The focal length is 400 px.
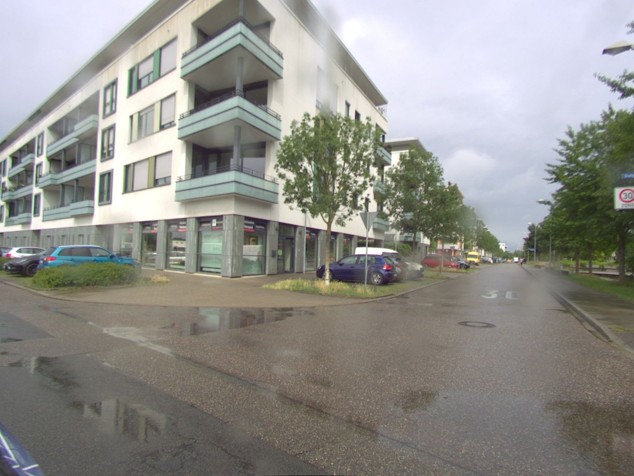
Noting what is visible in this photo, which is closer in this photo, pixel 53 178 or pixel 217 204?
pixel 217 204

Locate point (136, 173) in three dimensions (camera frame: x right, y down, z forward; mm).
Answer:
(-12859, -4475, 27990)

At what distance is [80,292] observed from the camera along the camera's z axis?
14.3 meters

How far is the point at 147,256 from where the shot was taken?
27166mm

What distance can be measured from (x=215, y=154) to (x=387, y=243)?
29.1m

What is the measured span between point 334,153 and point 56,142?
146 ft

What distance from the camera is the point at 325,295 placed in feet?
46.7

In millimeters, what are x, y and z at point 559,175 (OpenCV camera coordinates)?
(15016, -3742, 24666)

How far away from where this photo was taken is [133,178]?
28.1m

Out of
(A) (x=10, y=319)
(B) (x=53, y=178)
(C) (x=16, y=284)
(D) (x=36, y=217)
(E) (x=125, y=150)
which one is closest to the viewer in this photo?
(A) (x=10, y=319)

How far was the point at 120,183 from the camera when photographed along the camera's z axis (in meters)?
29.5

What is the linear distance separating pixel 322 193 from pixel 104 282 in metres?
9.12

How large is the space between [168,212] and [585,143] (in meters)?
26.1

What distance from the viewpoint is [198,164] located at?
92.8ft

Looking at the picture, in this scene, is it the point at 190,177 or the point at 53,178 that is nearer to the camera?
the point at 190,177

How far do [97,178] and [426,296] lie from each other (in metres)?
29.2

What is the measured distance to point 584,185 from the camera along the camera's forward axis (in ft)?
78.6

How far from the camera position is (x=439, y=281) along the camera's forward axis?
25698mm

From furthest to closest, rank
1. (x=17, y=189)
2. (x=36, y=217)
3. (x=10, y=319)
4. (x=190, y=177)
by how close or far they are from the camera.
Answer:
(x=17, y=189) > (x=36, y=217) > (x=190, y=177) > (x=10, y=319)

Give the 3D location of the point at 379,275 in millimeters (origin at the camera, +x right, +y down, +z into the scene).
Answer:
(3009, 1769, 19202)

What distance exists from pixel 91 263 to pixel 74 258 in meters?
1.31

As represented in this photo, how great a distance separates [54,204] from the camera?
1784 inches

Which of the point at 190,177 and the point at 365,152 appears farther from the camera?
the point at 190,177
